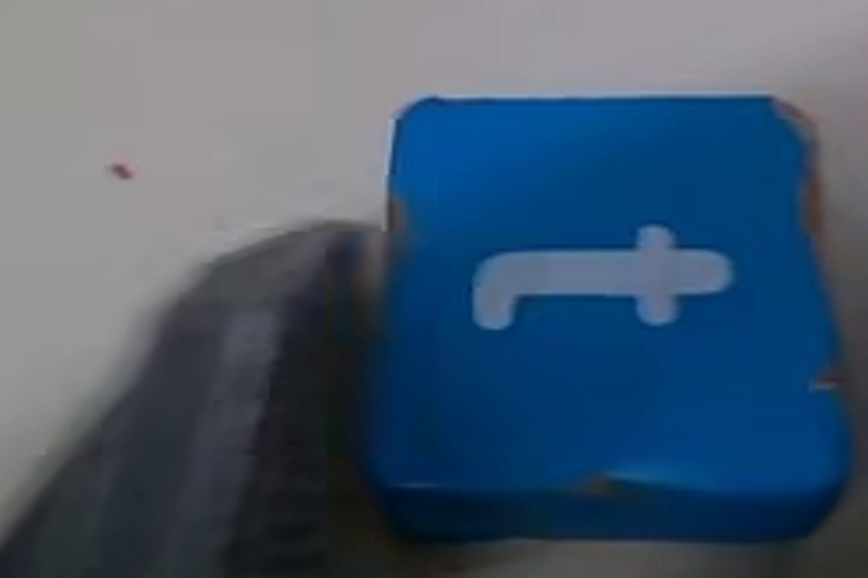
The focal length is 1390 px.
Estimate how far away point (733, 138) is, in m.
0.103
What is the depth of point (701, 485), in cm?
8.8
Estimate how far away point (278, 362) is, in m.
0.081
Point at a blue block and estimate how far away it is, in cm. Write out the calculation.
Pixel: (607, 331)
Endpoints: (383, 320), (831, 320)
Span in the image = 831 - 383 = 448 px
Actual span ~ 3.1 cm
Depth = focal length * actual span / span in the image = 1390 * 3.1 / 448 = 9.6 cm
